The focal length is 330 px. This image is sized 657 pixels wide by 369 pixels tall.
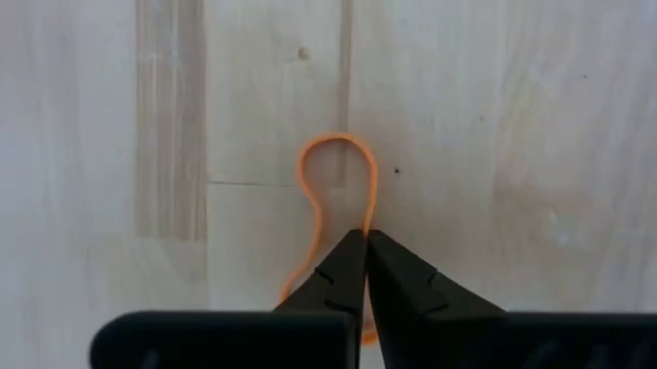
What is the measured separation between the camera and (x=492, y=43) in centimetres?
8.3

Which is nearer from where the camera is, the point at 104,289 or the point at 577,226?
the point at 577,226

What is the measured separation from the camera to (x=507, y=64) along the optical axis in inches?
3.29

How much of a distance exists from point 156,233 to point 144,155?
0.025m

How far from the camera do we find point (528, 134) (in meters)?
0.086

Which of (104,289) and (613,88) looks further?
(104,289)

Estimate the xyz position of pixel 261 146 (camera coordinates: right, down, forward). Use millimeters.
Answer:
(-20, -12, 95)

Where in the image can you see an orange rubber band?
(337,142)

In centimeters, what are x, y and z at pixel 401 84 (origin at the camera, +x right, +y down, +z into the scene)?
(1.9, -2.7, 8.8)

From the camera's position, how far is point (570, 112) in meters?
0.084

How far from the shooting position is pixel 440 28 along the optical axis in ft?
0.276

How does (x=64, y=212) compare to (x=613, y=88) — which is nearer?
(x=613, y=88)

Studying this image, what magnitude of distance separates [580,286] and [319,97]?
89mm

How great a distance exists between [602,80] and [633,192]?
0.030 metres

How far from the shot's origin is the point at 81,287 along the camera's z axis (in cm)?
11.2

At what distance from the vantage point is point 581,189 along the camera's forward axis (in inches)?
3.41

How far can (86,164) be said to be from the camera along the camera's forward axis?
0.103m

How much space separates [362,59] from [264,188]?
4.5cm
